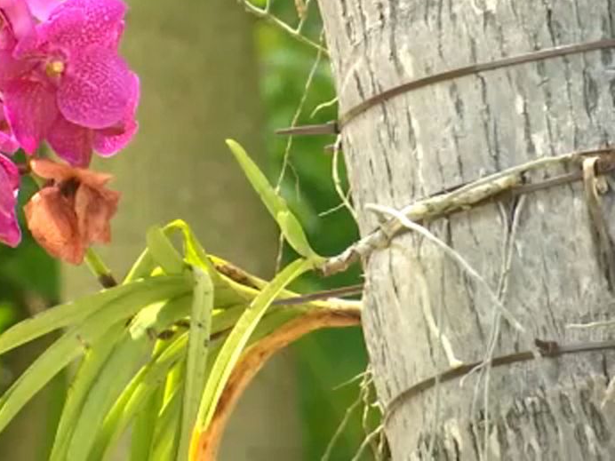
Query: How far is the pink orchid flower at <69, 80> away from the green strap leaf at <87, 308>, in centimeters? Roughly is fine. Use a full sentence.
Result: The distance from the pink orchid flower at <69, 80> to the green strap leaf at <87, 308> is 10 centimeters.
Query: Depth to the curved plant stalk at <258, 362>, please. (in centimeters) Roughly is fine. Use a full sentence.
Result: From the lens, the curved plant stalk at <258, 362> is about 116 centimeters away.
Query: how far apart the thin twig at <443, 207> and the curved plant stalk at <258, 362>
(in centimeters) Roughly is fine. Use a full sentence.
Result: The straight-line distance between the thin twig at <443, 207> and the curved plant stalk at <258, 362> is 18 centimeters.
Query: Can I get the width of the curved plant stalk at <258, 362>, in centimeters? Roughly is fine. Use a full sentence.
Result: Side to side, the width of the curved plant stalk at <258, 362> is about 1 centimeter.
